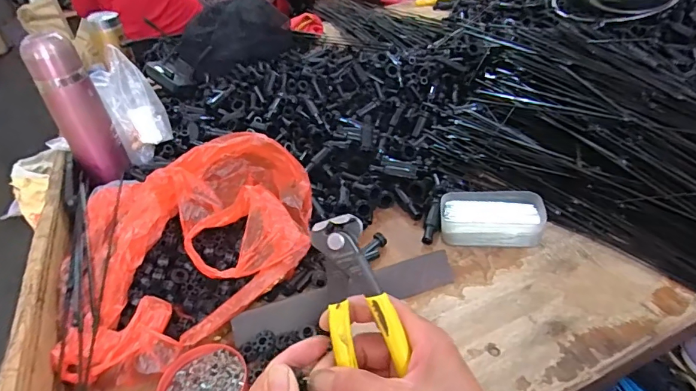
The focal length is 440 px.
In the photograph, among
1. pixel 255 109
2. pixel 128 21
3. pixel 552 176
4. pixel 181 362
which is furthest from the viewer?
pixel 128 21

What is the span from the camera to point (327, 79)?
0.786 m

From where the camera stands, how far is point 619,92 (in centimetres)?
59.2

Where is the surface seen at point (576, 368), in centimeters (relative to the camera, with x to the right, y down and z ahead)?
(20.5, 15.5, 39.9)

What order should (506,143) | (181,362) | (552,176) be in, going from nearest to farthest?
(181,362) → (552,176) → (506,143)

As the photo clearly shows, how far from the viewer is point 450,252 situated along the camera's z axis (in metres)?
0.531

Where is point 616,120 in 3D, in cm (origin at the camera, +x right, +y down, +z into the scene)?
(34.1, -9.6, 56.6)

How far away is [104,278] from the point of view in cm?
46.9

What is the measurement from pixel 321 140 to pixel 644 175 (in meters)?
0.416

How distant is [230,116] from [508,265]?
1.579ft

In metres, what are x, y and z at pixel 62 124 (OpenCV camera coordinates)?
(-0.403, -0.101, 0.627)

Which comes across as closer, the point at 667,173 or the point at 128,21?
the point at 667,173

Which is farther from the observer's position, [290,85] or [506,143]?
[290,85]

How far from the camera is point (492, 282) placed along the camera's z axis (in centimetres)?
49.0

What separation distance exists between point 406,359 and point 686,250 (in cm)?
40.2

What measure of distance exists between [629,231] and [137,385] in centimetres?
55.5

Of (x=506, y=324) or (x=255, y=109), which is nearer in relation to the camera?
(x=506, y=324)

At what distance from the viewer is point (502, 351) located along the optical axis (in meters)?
0.424

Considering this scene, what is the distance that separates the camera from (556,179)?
56.9cm

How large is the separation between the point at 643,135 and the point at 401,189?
0.994 feet

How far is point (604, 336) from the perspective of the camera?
0.424 m

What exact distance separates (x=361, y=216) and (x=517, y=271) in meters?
0.194

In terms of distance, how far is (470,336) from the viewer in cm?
43.9
